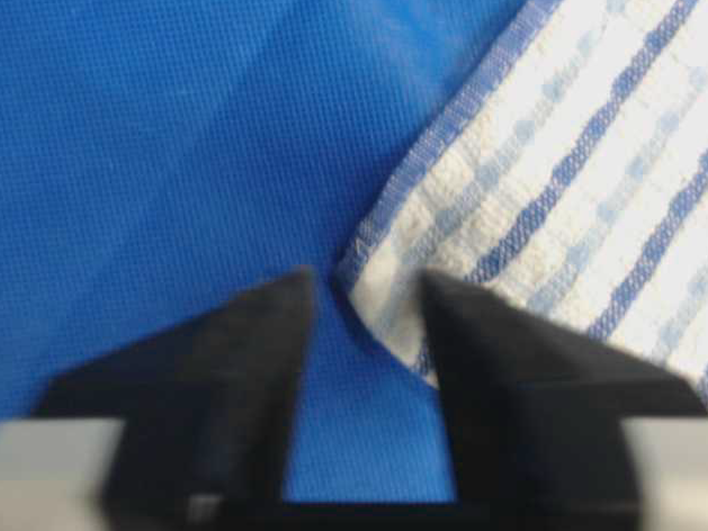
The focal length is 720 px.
Input: how far is the spot at (141, 77) from the towel @ (557, 185) in real life
Output: 10.0 centimeters.
Input: Estimate the camera's range to the towel @ (557, 185).
Output: 16.7 centimeters.
Input: At what distance from the camera does the spot at (160, 251) appear?
Output: 16.6 centimeters.
